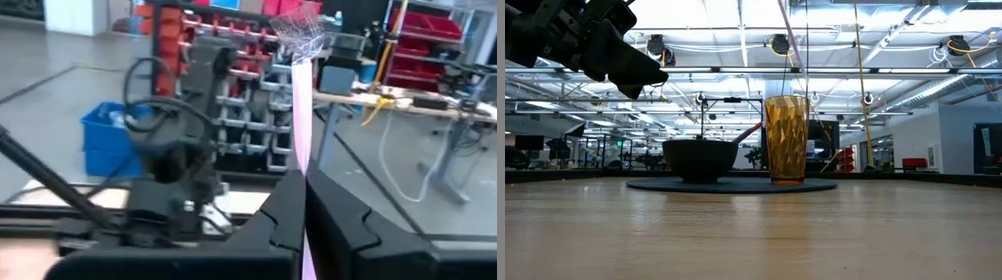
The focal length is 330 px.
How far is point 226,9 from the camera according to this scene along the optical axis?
6.415 feet

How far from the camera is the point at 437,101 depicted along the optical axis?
2318 mm

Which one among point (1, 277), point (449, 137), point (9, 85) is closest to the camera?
point (1, 277)

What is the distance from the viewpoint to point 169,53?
245.8cm

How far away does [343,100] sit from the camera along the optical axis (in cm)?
215.4

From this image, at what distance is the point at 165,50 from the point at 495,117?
252.5cm

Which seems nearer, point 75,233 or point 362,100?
point 75,233

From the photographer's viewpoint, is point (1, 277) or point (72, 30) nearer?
point (1, 277)

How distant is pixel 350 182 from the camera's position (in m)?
2.742

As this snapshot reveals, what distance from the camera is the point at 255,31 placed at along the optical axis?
2035 millimetres

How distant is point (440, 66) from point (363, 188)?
2.964 meters

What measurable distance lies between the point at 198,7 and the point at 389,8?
355.0 cm

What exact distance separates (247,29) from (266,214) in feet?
6.853

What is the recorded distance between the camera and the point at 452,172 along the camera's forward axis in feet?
10.117

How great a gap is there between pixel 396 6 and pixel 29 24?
576.6 cm

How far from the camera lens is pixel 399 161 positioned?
3.249 meters

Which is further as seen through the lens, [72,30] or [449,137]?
[72,30]

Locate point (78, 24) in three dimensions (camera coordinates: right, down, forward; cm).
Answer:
(-252.9, -172.9, 492.5)

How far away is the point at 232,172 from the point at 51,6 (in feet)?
14.374

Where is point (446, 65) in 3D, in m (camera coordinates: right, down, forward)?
(2.838, -1.073, 4.424)

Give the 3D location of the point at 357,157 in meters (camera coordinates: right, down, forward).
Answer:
(1.093, 0.174, 3.195)

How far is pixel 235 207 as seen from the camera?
2.407 ft

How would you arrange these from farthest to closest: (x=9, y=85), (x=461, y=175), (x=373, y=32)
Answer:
(x=373, y=32) → (x=9, y=85) → (x=461, y=175)
